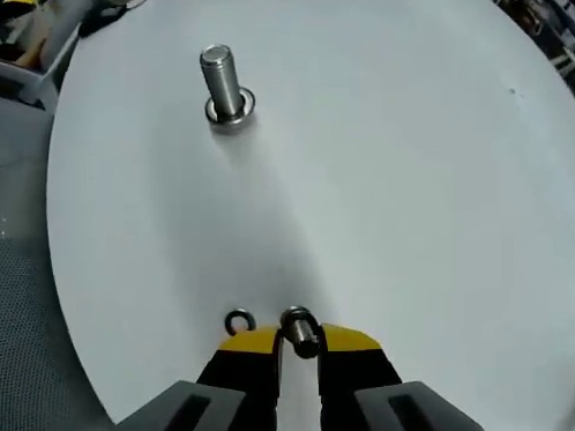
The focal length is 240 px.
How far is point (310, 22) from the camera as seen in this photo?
8.15 inches

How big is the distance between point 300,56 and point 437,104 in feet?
0.445

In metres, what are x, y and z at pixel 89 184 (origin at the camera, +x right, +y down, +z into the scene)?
(-0.170, -0.027, 0.158)

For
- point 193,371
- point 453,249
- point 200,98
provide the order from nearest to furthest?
point 193,371
point 453,249
point 200,98

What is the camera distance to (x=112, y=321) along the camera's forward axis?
133mm

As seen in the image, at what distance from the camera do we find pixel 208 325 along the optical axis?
0.448 ft

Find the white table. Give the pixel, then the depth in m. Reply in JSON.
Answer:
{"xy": [422, 173], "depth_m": 0.164}

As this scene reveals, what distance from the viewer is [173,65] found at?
18.9 cm

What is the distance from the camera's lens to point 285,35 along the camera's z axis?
7.85 inches

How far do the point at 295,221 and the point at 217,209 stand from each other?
0.051m

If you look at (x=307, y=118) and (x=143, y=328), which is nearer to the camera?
(x=143, y=328)

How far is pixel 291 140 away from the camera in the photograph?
16.7 centimetres

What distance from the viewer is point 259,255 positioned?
0.485 feet

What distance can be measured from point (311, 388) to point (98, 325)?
0.162 m

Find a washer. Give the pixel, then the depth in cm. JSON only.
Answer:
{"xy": [239, 312], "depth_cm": 13.9}

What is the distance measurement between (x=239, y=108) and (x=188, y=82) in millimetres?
76

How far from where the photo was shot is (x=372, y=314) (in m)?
0.140

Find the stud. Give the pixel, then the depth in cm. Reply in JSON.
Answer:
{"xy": [224, 87], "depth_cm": 13.0}

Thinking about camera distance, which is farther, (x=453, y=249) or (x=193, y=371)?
(x=453, y=249)

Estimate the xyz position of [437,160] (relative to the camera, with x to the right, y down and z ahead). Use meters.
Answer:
(0.120, -0.045, 0.167)
